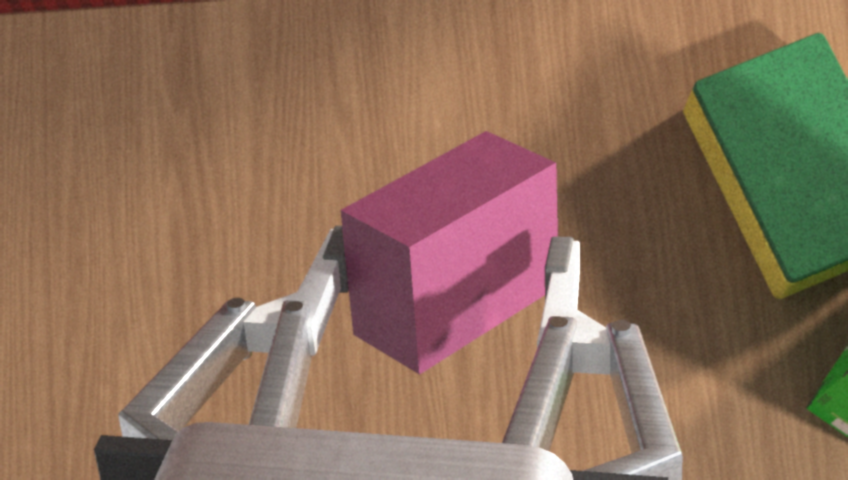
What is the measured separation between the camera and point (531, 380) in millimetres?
400

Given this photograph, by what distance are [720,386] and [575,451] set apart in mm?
72

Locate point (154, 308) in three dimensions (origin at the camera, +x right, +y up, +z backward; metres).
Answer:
(-0.123, -0.031, -0.792)

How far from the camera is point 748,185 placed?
773 millimetres

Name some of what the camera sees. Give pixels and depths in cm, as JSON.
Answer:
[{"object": "block", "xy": [449, 249], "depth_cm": 43.8}]

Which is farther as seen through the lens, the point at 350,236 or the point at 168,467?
the point at 350,236

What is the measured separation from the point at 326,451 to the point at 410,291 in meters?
0.085

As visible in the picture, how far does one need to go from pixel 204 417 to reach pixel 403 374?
0.300 ft

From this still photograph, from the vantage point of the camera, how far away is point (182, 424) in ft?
1.355

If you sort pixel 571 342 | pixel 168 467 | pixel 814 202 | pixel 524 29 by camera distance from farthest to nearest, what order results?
pixel 524 29 → pixel 814 202 → pixel 571 342 → pixel 168 467

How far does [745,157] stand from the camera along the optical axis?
0.776m

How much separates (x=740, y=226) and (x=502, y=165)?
1.201ft

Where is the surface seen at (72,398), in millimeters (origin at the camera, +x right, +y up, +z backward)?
(-158, -71, -781)

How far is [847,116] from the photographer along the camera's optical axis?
0.782 meters

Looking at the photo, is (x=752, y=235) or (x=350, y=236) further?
(x=752, y=235)

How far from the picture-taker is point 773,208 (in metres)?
0.770

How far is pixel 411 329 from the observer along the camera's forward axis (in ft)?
1.451

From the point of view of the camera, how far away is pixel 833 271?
30.73 inches
